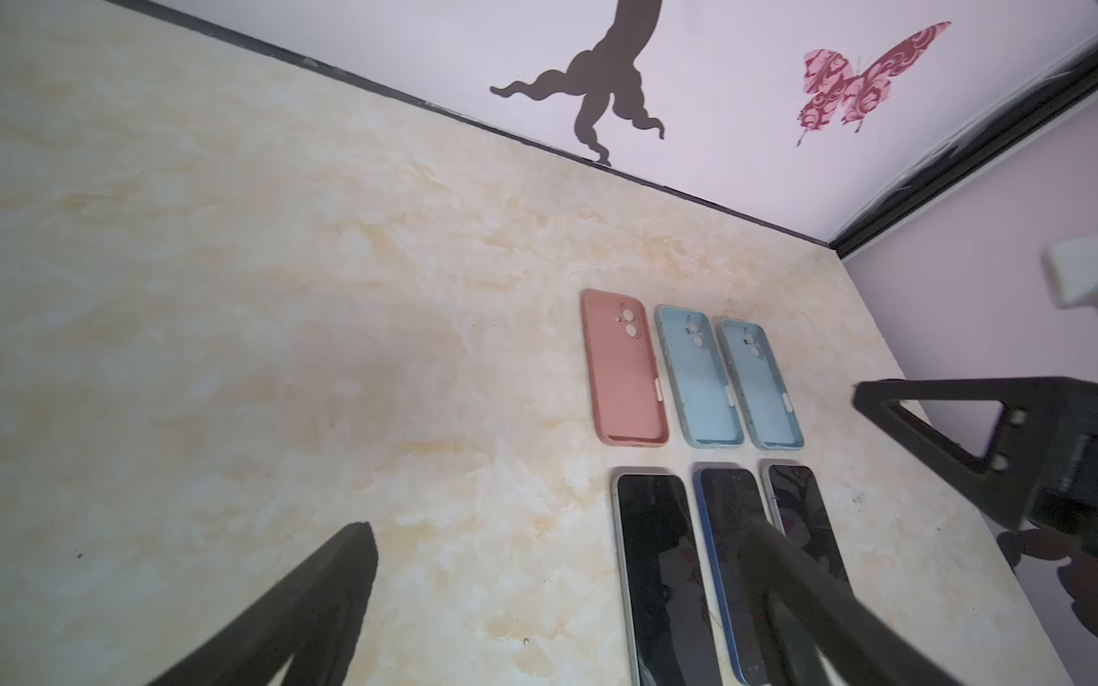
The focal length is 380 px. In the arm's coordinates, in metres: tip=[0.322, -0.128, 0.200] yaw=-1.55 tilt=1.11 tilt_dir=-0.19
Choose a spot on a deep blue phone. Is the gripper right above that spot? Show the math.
Deep blue phone: at (729, 503)
Spot straight below the gripper: (432, 584)
Offset right in the picture ≈ 0.255 m
Offset up in the picture ≈ 0.064 m
Picture right, in the arm's axes = (cos(yaw), sin(yaw)) = (cos(-1.55), sin(-1.55)) = (0.021, -1.000)
Picture up, in the arm's axes = (-sin(yaw), cos(yaw)) = (1.000, 0.021)
Move = offset right · picture right + offset up · picture up = 0.255 · (0.021, -1.000) + 0.064 · (1.000, 0.021) = (0.069, -0.254) m
Target = tip + move = (0.322, -0.128) + (0.069, -0.254) = (0.391, -0.382) m
Length of the move = √(0.069² + (-0.254)²) = 0.263 m
Lined up (within 0.02 m)? 0.263 ≥ 0.02, so no
